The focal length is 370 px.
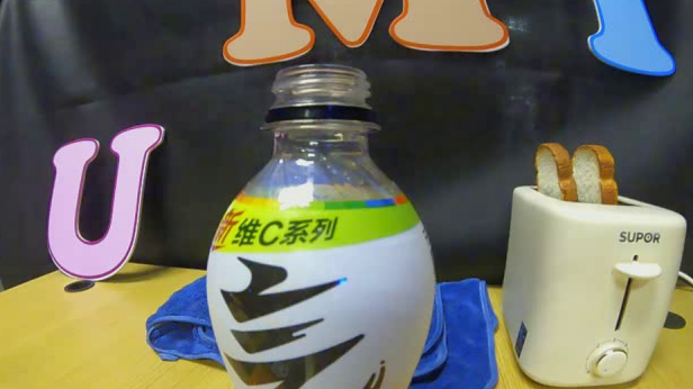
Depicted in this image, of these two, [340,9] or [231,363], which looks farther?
[340,9]

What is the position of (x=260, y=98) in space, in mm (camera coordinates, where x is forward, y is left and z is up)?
(498, 122, 161)

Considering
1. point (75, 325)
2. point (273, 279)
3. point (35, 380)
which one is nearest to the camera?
point (273, 279)

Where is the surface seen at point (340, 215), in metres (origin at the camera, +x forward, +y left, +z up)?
(0.077, 0.001, -0.005)

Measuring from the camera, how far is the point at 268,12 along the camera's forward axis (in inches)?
18.13

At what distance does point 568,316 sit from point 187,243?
55.5 centimetres

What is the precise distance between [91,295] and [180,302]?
0.23 m

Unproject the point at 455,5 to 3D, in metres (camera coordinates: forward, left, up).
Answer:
(0.410, -0.147, 0.294)

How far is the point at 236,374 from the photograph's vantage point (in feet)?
0.26

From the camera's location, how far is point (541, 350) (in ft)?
0.72

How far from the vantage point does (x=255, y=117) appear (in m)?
0.51

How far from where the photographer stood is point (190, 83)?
510 millimetres

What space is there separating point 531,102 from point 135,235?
1.955 feet

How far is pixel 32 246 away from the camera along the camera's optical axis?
52.7cm

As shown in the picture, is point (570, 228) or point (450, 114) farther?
point (450, 114)

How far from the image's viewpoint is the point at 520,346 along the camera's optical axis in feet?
0.83

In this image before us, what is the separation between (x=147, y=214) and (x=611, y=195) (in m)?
0.65

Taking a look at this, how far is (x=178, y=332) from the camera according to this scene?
0.957 feet

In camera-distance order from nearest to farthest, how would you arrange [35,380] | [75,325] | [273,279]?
[273,279] → [35,380] → [75,325]

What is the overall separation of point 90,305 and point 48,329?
83mm

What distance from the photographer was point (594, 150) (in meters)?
0.28

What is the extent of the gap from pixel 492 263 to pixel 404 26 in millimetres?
381

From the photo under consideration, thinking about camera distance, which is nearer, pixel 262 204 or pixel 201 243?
pixel 262 204
